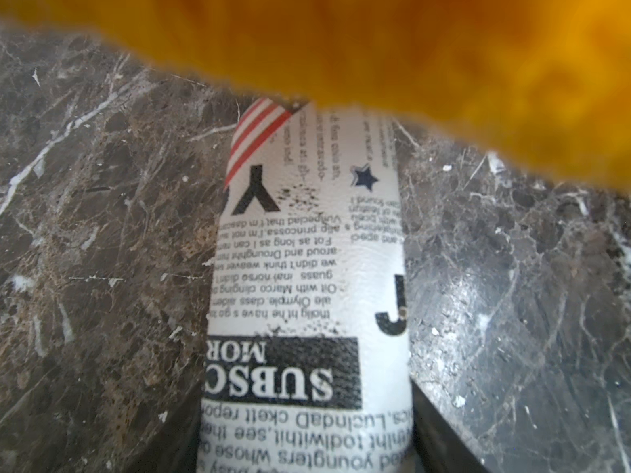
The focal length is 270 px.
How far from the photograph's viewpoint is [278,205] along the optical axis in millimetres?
81

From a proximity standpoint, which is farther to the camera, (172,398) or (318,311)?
(172,398)

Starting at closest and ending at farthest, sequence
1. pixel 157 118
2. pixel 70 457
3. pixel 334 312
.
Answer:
pixel 334 312
pixel 70 457
pixel 157 118

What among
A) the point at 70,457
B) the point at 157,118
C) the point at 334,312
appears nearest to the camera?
the point at 334,312

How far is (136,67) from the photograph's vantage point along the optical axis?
0.20 metres

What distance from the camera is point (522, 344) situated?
0.15 meters

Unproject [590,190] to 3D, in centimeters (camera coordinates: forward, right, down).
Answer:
(17.3, 16.7, -2.6)

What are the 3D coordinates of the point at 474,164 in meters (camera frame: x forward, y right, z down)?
(0.177, 0.101, -0.043)

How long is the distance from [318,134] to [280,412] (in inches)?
2.91

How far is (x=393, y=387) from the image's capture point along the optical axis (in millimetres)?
72

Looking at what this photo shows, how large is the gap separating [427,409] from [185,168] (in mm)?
179

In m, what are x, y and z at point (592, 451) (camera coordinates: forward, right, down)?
(0.138, 0.134, 0.098)

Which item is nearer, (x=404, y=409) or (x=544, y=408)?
(x=404, y=409)

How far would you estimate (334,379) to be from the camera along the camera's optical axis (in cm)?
6.7

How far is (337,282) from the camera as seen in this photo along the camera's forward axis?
0.240 ft

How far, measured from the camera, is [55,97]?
0.20 m

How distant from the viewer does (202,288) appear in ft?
0.52

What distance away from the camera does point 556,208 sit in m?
0.17

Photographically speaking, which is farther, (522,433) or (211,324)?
(522,433)

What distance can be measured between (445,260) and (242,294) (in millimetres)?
129

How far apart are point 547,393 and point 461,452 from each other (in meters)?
0.12

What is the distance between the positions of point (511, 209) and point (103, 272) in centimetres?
25.1

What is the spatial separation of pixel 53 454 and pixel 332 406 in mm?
173
